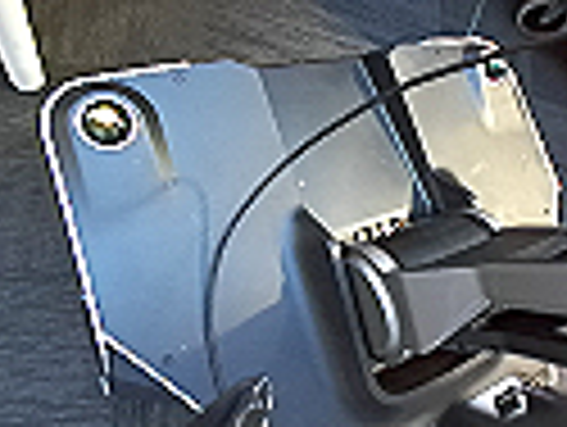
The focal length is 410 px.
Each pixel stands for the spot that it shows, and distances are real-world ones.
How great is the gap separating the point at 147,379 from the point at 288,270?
0.167m

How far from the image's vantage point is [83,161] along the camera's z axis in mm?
392

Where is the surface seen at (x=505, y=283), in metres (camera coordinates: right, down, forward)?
(0.161, 0.051, 0.282)

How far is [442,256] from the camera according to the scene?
0.378 metres

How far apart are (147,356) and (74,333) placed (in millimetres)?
320

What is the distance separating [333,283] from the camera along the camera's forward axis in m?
0.421

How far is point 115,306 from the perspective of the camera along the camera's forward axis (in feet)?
1.239

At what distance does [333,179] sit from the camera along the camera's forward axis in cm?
50.7

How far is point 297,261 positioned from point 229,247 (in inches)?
2.91

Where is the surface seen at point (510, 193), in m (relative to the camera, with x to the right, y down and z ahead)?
(0.328, -0.030, 0.565)

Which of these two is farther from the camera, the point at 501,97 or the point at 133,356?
the point at 501,97

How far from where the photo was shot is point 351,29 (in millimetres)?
847

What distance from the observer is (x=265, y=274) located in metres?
0.425

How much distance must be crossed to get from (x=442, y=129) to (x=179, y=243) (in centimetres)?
37.9

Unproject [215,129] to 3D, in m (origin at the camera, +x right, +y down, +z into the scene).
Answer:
(-0.072, -0.089, 0.444)

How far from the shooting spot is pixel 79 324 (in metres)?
0.636

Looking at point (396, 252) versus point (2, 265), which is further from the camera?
point (2, 265)

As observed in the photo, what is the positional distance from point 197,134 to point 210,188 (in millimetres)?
60

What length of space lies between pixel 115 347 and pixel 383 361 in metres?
0.249

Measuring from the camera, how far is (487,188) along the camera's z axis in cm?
55.2

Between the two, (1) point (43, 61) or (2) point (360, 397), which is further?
(1) point (43, 61)
